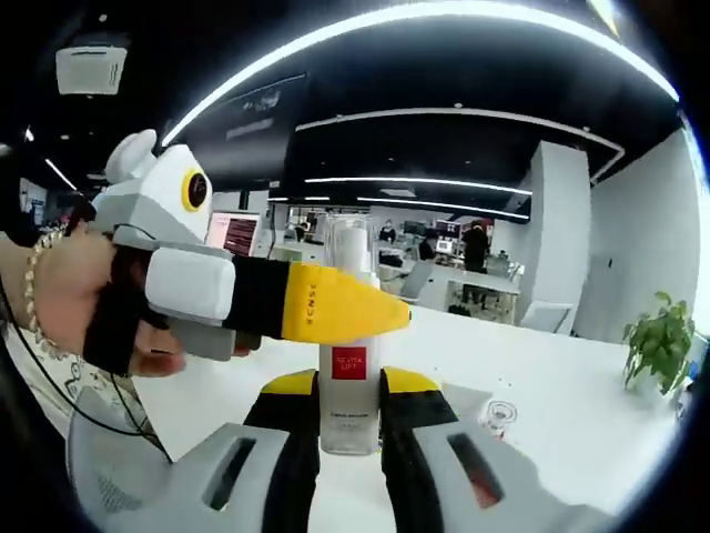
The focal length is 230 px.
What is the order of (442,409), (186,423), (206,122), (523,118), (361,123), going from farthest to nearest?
(361,123) > (523,118) > (206,122) > (186,423) > (442,409)

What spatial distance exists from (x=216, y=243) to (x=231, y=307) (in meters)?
0.83

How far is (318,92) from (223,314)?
312.9 cm

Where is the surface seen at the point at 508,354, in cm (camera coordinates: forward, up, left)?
(64.9, -30.8, -55.1)

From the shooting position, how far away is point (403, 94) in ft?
7.00

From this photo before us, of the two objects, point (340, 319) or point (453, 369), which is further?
point (453, 369)

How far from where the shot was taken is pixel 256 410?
6.7 centimetres

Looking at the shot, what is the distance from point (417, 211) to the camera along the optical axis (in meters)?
5.43

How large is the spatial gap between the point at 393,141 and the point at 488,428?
13.051ft

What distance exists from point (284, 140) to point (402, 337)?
2.361 ft

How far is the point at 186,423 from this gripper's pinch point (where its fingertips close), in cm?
39.8

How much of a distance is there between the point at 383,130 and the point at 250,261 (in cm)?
374.2

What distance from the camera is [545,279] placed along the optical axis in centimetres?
204.2

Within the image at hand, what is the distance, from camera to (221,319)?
2.67 inches

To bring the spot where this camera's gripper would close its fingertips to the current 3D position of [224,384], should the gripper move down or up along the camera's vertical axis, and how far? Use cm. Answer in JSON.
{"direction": "down", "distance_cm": 20.1}

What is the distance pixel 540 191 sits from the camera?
207.4cm

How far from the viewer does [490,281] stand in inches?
98.95

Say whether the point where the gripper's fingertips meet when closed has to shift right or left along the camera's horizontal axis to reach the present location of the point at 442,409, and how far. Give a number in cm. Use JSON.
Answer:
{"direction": "right", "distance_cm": 2.1}

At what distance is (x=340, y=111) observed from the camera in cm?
267.8

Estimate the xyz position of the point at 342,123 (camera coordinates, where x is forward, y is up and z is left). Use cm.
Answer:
(310.1, 218.5, 15.0)

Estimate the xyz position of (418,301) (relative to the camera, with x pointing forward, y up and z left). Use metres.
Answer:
(2.295, -0.347, -0.675)

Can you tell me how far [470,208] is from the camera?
4913 millimetres

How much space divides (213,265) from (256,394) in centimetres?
45.9

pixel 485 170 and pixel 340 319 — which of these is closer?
pixel 340 319

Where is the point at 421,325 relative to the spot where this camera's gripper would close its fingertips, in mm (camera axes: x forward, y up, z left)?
(791, -187, -273)

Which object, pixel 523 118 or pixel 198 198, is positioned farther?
pixel 523 118

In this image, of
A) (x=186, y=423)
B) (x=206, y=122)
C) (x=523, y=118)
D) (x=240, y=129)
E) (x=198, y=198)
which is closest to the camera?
(x=198, y=198)
